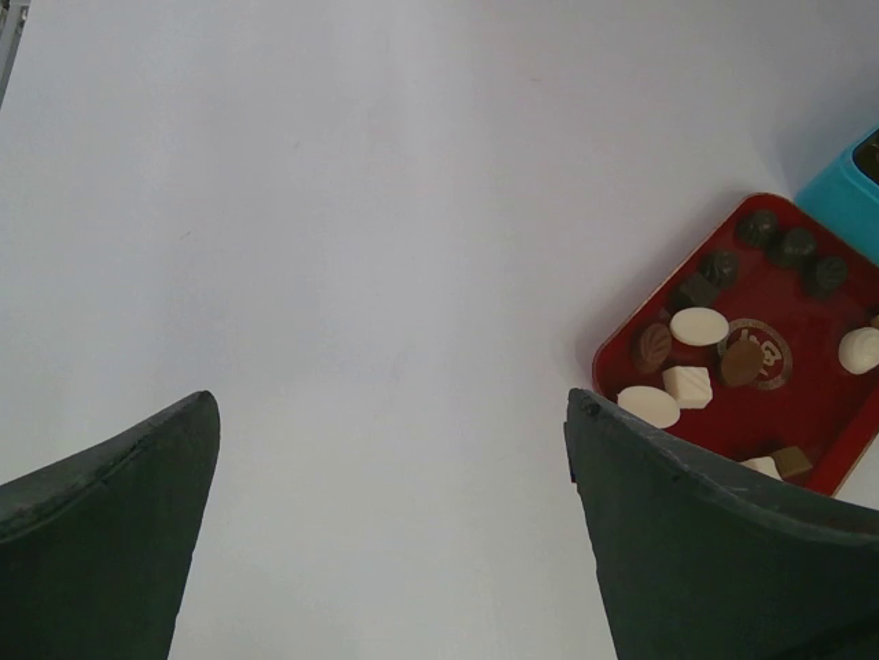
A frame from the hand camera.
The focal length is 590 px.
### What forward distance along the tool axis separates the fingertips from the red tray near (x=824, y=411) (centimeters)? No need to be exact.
About 14 centimeters along the axis.

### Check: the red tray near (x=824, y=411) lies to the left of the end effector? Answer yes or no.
No

